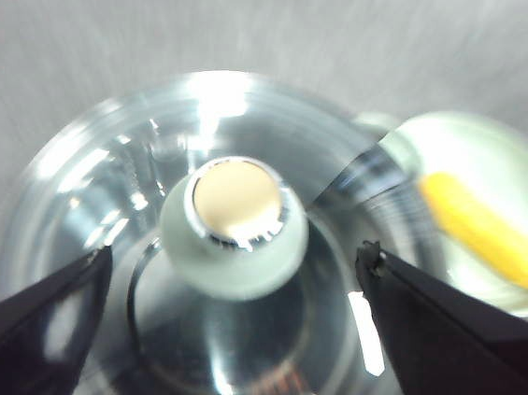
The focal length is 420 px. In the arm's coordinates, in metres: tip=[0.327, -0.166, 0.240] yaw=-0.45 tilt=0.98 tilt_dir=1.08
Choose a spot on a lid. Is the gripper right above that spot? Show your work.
Lid: pixel (92, 191)
Spot straight below the gripper: (219, 377)
Gap right in the image ~ -0.084 m
Gap up in the image ~ 0.091 m
Image right, in the arm's axes = (cos(yaw), sin(yaw)) = (cos(-0.45), sin(-0.45)) = (0.900, -0.435)
Image up, in the arm's axes = (-sin(yaw), cos(yaw)) = (0.435, 0.900)
Move = gap right * image right + gap up * image up = -0.084 * (0.900, -0.435) + 0.091 * (0.435, 0.900) = (-0.036, 0.118) m
New position = tip + move = (0.327, -0.166) + (-0.036, 0.118) = (0.291, -0.048) m
Distance to move = sqrt((-0.036)**2 + 0.118**2) = 0.123 m
Lined up (within 0.02 m)? 0.123 >= 0.02, so no
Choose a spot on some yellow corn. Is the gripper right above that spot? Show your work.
Yellow corn: pixel (464, 218)
Spot straight below the gripper: (219, 377)
Gap right in the image ~ 0.218 m
Gap up in the image ~ 0.132 m
Image right, in the arm's axes = (cos(yaw), sin(yaw)) = (cos(-0.45), sin(-0.45)) = (0.900, -0.435)
Image up, in the arm's axes = (-sin(yaw), cos(yaw)) = (0.435, 0.900)
Move = gap right * image right + gap up * image up = 0.218 * (0.900, -0.435) + 0.132 * (0.435, 0.900) = (0.254, 0.024) m
New position = tip + move = (0.327, -0.166) + (0.254, 0.024) = (0.581, -0.142) m
Distance to move = sqrt(0.254**2 + 0.024**2) = 0.255 m
Lined up (within 0.02 m)? 0.255 >= 0.02, so no
